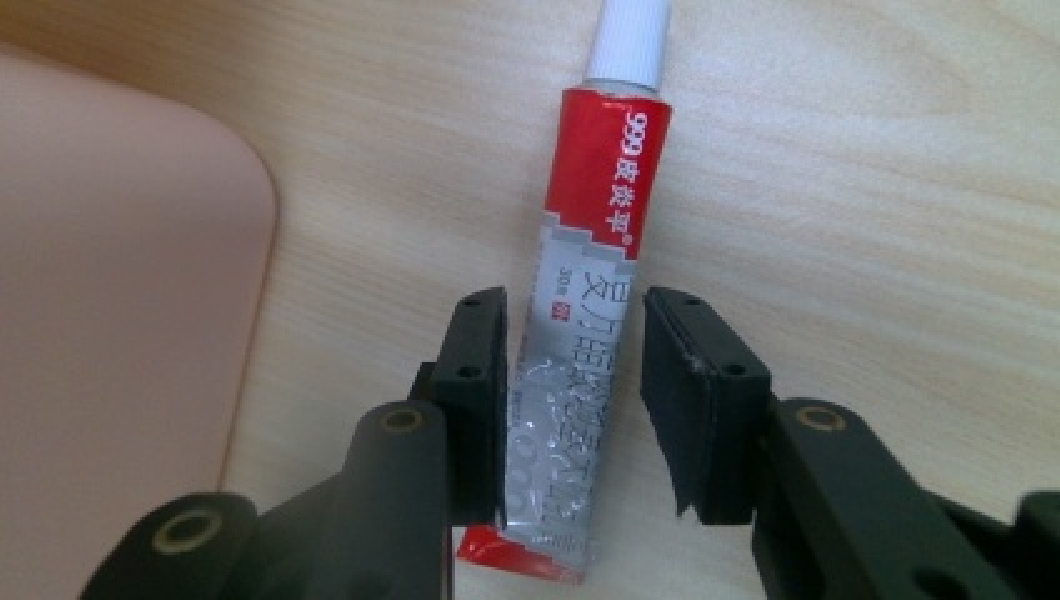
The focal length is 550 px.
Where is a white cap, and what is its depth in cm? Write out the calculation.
Pixel: (633, 66)
Opposite edges: (595, 34), (664, 45)
Size in pixels = sqrt((664 - 595)^2 + (45 - 34)^2) = 70 px
True size: about 1.3 cm
Depth = focal length * true size / size in pixels = 550 * 1.3 / 70 = 10.2 cm
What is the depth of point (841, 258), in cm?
11.7
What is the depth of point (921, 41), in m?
0.107
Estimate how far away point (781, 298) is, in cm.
12.0
